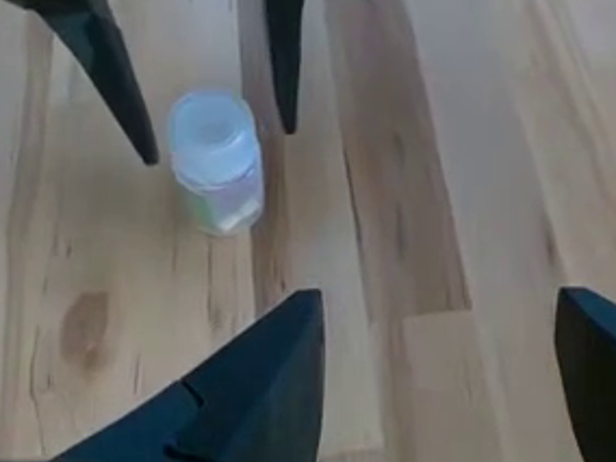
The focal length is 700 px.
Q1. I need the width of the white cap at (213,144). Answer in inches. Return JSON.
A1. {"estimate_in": 1.2}

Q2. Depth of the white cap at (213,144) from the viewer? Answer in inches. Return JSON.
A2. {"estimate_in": 9.8}

